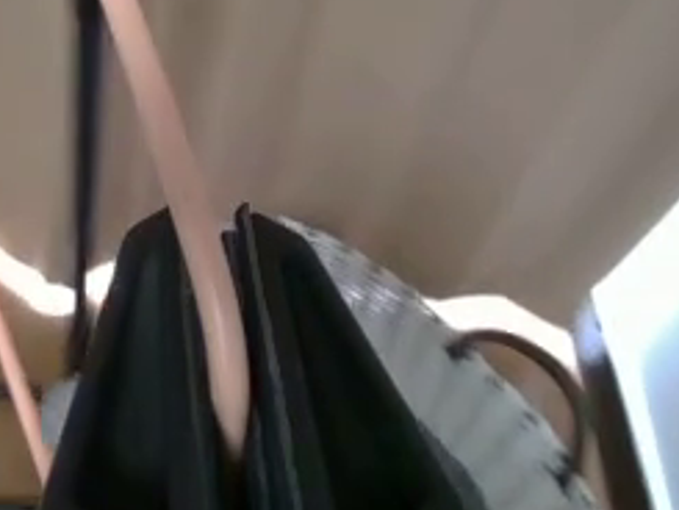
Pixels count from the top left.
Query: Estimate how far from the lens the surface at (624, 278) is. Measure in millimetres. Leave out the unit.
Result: 1222
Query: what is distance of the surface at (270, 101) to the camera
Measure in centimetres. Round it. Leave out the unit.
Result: 104
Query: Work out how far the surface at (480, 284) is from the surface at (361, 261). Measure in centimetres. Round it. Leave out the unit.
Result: 53
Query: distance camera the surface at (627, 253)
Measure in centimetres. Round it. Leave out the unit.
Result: 121
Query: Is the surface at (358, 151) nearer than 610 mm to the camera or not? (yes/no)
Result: No
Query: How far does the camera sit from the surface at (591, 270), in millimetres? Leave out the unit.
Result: 1247
